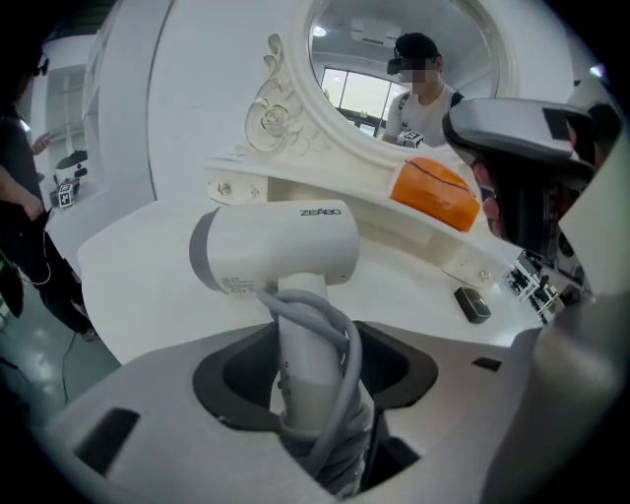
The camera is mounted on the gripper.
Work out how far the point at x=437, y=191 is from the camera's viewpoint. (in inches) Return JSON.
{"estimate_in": 7.3}
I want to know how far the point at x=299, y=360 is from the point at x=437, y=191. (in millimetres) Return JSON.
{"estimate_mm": 278}
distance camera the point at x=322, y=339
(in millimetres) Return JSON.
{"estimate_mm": 73}
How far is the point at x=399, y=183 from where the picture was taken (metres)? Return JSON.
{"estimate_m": 0.203}
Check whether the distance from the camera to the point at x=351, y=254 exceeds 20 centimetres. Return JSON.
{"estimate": false}
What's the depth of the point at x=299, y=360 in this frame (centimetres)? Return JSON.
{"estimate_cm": 6.8}
